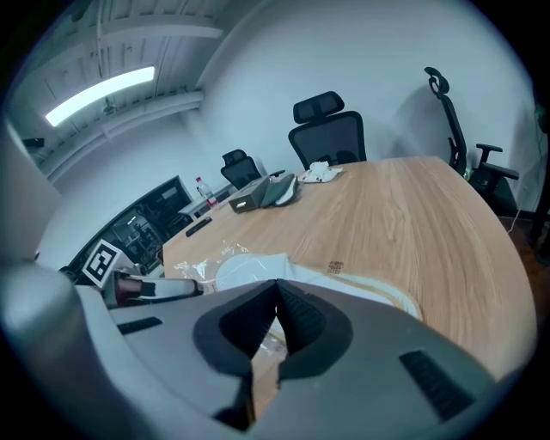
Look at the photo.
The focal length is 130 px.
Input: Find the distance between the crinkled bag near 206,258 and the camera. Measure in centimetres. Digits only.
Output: 33.9
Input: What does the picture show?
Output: A dark gripper reaches over a wooden table holding a white item, clear plastic and a box, with black office chairs behind it.
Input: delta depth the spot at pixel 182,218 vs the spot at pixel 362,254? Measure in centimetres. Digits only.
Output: 165.4
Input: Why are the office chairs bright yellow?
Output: The office chairs are not yellow; they are black.
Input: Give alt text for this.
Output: Fisheye view of a gripper above a wooden table in an office.
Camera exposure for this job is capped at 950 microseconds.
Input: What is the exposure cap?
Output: The exposure cap is 950 microseconds.
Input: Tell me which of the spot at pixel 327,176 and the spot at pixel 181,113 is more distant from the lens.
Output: spot at pixel 181,113
